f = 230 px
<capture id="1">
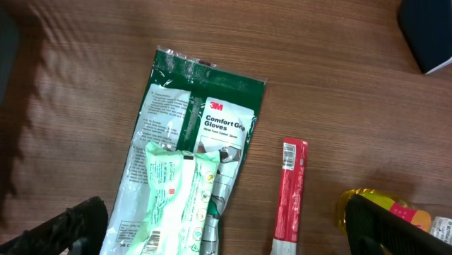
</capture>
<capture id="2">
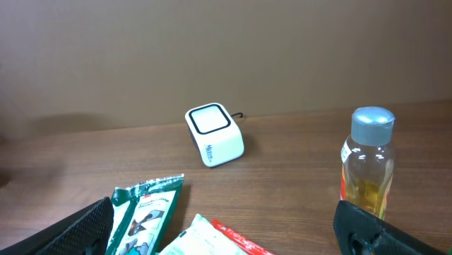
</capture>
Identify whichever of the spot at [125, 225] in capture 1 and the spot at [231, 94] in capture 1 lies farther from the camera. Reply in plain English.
The spot at [231, 94] in capture 1 sits farther back.
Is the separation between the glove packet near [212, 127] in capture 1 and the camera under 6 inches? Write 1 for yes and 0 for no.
0
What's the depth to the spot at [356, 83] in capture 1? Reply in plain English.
Roughly 12.5 inches from the viewpoint.
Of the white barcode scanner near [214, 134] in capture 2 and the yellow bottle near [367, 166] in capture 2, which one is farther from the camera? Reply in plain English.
Probably the white barcode scanner.
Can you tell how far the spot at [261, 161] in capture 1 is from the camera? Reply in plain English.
The spot at [261, 161] in capture 1 sits about 11.3 inches away.
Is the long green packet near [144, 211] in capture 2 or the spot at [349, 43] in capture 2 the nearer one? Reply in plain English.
It looks like the long green packet near [144, 211] in capture 2 is nearer.
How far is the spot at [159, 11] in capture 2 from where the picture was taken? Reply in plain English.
Roughly 21.8 inches.
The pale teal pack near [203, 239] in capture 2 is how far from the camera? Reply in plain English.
It's roughly 10.8 inches from the lens.
